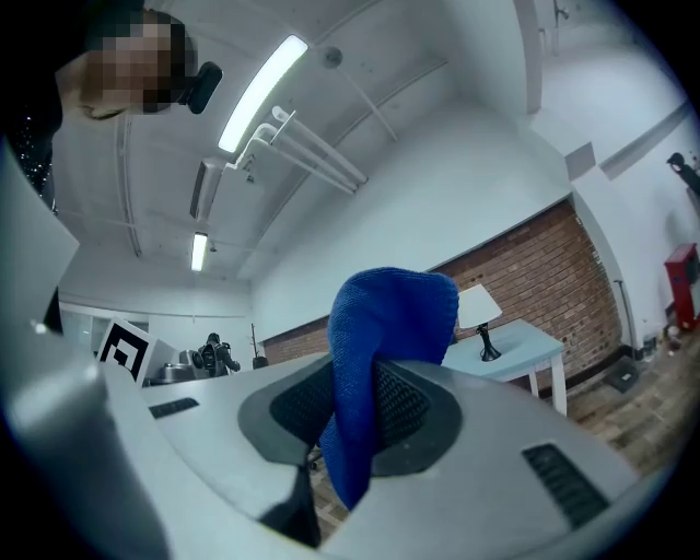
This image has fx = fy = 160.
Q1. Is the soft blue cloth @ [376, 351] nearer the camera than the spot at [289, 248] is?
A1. Yes

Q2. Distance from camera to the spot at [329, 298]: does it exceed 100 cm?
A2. Yes

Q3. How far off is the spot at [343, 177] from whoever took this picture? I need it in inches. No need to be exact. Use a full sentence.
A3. Looking through the camera, the spot at [343, 177] is about 76 in away.

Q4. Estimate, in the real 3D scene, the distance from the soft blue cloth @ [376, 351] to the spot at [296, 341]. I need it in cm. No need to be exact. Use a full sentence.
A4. The Euclidean distance from the soft blue cloth @ [376, 351] to the spot at [296, 341] measures 315 cm.

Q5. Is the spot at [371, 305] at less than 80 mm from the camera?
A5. No

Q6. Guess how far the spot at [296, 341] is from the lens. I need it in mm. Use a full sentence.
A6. Looking through the camera, the spot at [296, 341] is about 2821 mm away.

